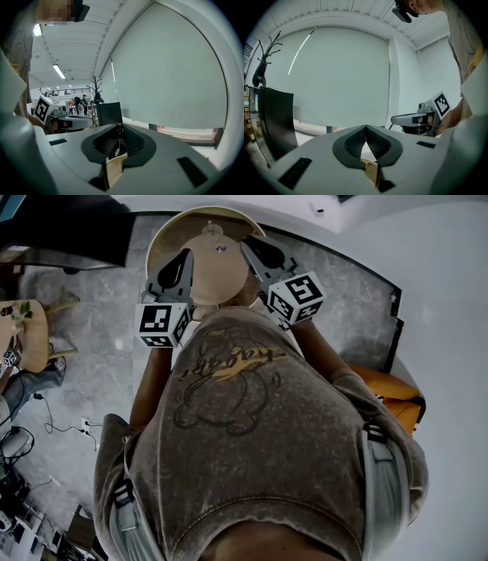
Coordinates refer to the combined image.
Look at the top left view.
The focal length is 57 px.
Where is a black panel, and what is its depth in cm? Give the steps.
Pixel: (108, 113)
Edge pixels: (97, 115), (121, 112)
Apparent size = sqrt((121 - 97)^2 + (115 - 112)^2) = 24 px
Actual size ≈ 38.7 cm
Depth = focal length * actual size / apparent size = 57 * 38.7 / 24 = 91.9 cm
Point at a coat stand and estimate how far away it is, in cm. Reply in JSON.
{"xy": [95, 85], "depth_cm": 130.1}
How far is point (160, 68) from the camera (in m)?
0.548
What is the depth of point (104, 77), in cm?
234.4
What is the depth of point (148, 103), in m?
0.743
